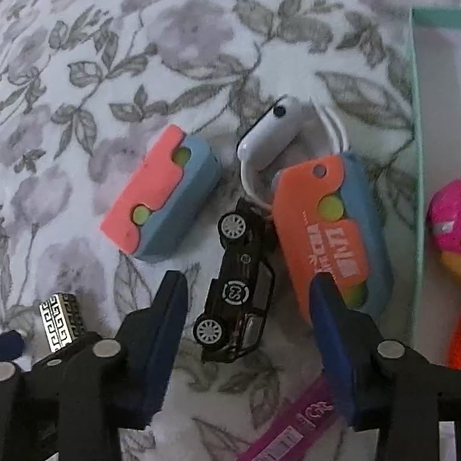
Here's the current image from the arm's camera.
With the camera unmoved, the horizontal direction the orange-and-blue case near (327, 235) must move in to be centred is left.
The horizontal direction the magenta strip must move in the image to reach the coral-and-blue block near (164, 199) is left.
In this picture, the magenta strip is positioned, with respect to the floral-printed cover near (132, 53), to the right.
Which way the coral-and-blue block near (164, 199) moves to reach the black toy car, left or right in the image: right.
The horizontal direction the white smartwatch must move in the image to reach the floral-printed cover near (132, 53) is left.
Pushing the floral-printed cover near (132, 53) to the black toy car moves it, in depth from the camera, closer
toward the orange-and-blue case near (327, 235), the camera-relative depth direction for the floral-printed cover near (132, 53): closer
The vertical direction in the picture that takes the floral-printed cover near (132, 53) to the black toy car is down.
